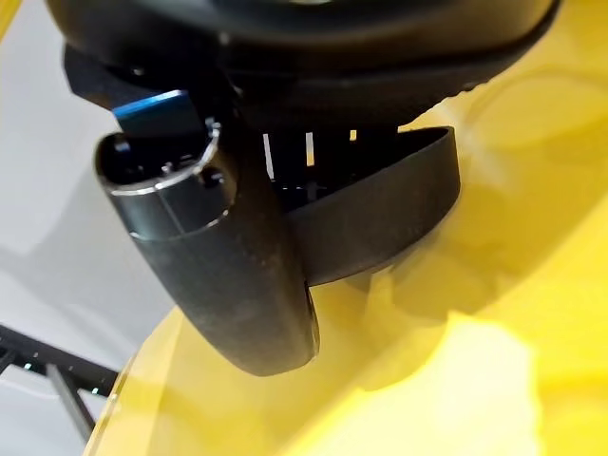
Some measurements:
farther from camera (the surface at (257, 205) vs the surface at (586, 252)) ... The surface at (586, 252)
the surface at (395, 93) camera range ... 0.06m
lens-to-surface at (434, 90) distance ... 0.06m
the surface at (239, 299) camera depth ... 0.07m
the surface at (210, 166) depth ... 0.05m
